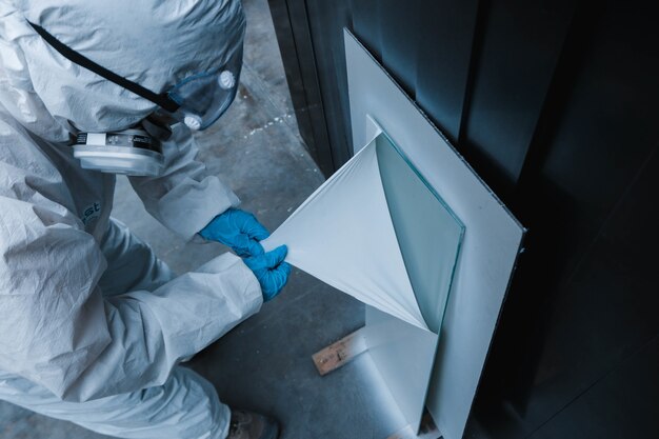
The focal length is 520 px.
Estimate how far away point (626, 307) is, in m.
0.55
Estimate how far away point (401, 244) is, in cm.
83.9
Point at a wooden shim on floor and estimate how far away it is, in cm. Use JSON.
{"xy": [340, 352], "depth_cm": 130.8}
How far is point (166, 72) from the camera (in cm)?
69.9
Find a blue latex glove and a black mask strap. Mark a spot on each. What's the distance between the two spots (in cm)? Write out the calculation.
Blue latex glove: at (237, 232), depth ≈ 109.1 cm
Black mask strap: at (105, 72), depth ≈ 67.4 cm
Offset in the image plane ≈ 23.9 cm
Depth offset = 109.1 − 67.4 = 41.7 cm
Distance = √(offset in the image plane² + depth offset²) = √(23.9² + 41.7²) = 48.1 cm
